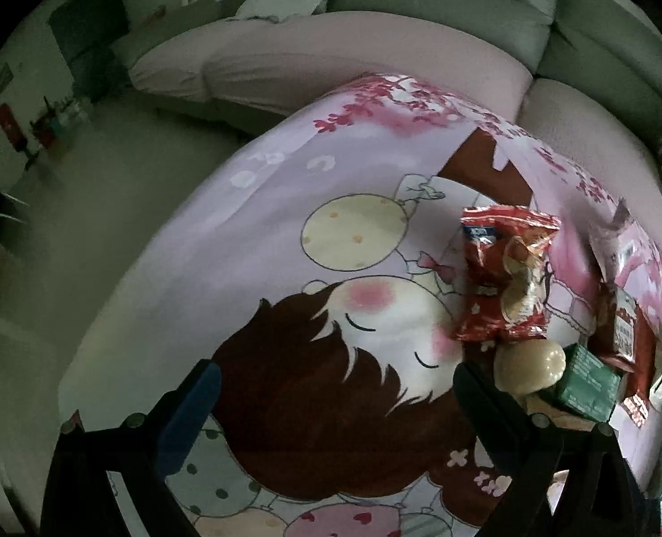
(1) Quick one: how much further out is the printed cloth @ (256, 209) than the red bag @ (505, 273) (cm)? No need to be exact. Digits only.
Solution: 6
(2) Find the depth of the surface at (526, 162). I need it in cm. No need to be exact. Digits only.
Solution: 22
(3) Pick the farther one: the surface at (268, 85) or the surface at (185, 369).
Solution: surface at (268, 85)
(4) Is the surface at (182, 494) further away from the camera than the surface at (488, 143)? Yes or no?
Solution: no
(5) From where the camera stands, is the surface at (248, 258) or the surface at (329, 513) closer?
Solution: surface at (329, 513)
